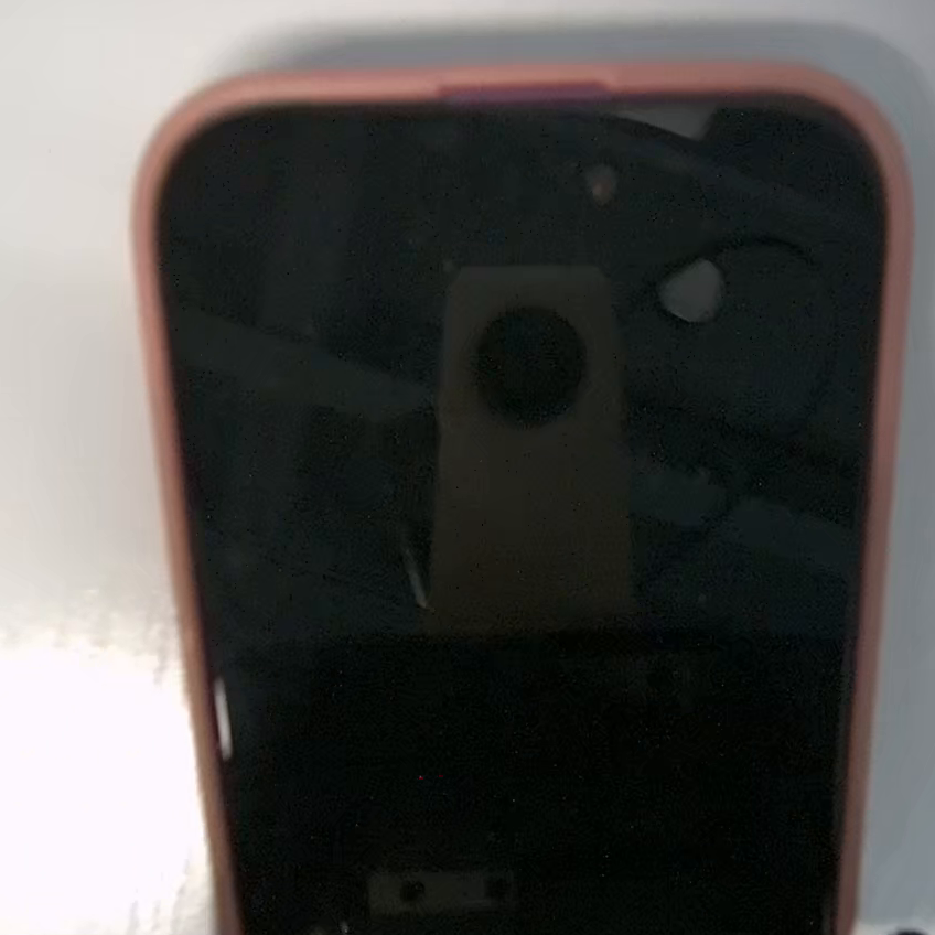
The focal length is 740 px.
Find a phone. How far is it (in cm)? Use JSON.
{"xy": [460, 236], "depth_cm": 7.4}
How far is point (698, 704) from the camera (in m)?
0.085
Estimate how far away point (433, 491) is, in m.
0.079
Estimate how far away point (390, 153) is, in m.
0.072
